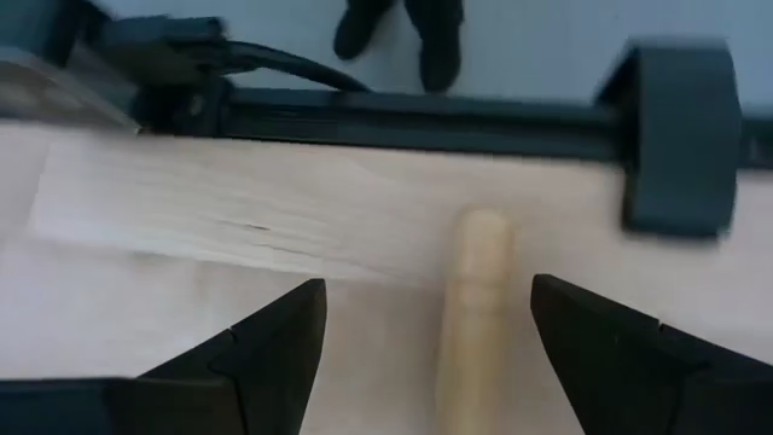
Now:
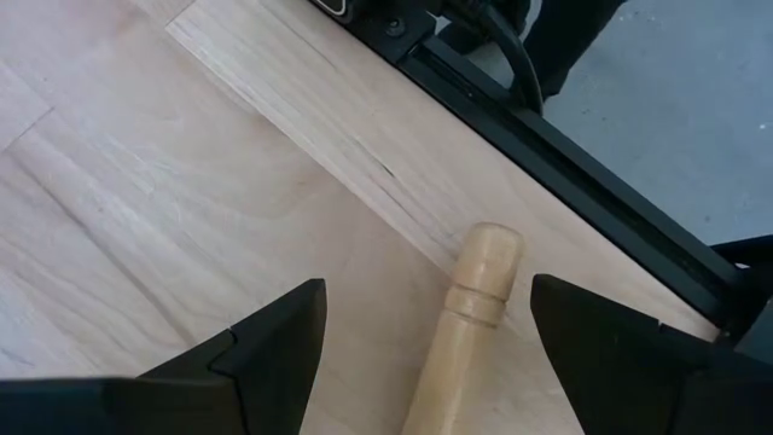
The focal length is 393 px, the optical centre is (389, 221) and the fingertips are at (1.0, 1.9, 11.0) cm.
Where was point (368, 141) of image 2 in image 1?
[232, 214]
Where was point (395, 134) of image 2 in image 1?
[251, 192]
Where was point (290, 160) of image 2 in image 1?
[180, 271]
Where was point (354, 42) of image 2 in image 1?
[174, 140]
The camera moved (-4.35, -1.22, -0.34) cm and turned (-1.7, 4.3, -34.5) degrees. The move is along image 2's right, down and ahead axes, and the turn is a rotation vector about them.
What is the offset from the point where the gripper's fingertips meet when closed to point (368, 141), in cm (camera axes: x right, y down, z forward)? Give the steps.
In image 1: (232, 214)
Lens distortion: small
Corrected for the turn = (232, 214) rotated by (1.7, -4.3, 34.5) degrees = (234, 103)
Disparity in x = 234 - 368 = -134 px
Pixels from centre = 234 - 389 = -155 px
Depth = (focal length × move right - pixels from centre × move ahead) / disparity = (393 × (-4.35) - (-155) × (-0.34)) / (-134) = (-1709.55 - 52.7) / (-134) = -1762.25 / (-134) = 13.2 cm
Right of the camera = (x - centre x) × depth / focal length = (368 - 389) × 13.2 / 393 = -0.7 cm
Down from the camera = (y - centre y) × depth / focal length = (141 - 221) × 13.2 / 393 = -2.7 cm
From the fingertips = (right, down, depth) - fingertips = (-0.7, -2.7, 13.2) - (1.0, 1.9, 11.0) = (-1.7, -4.6, 2.2) cm
Would the fingertips close on that exact spot? no
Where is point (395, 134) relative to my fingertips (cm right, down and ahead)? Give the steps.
In image 1: (251, 192)
Lens distortion: small
Corrected for the turn = (251, 192) rotated by (1.7, -4.3, 34.5) degrees = (264, 96)
Disparity in x = 264 - 395 = -131 px
Pixels from centre = 264 - 389 = -125 px
Depth = (focal length × move right - pixels from centre × move ahead) / disparity = (393 × (-4.35) - (-125) × (-0.34)) / (-131) = (-1709.55 - 42.5) / (-131) = -1752.05 / (-131) = 13.4 cm
Right of the camera = (x - centre x) × depth / focal length = (395 - 389) × 13.4 / 393 = 0.2 cm
Down from the camera = (y - centre y) × depth / focal length = (134 - 221) × 13.4 / 393 = -3.0 cm
From the fingertips = (right, down, depth) - fingertips = (0.2, -3.0, 13.4) - (1.0, 1.9, 11.0) = (-0.8, -4.9, 2.4) cm
Would the fingertips close on that exact spot? no
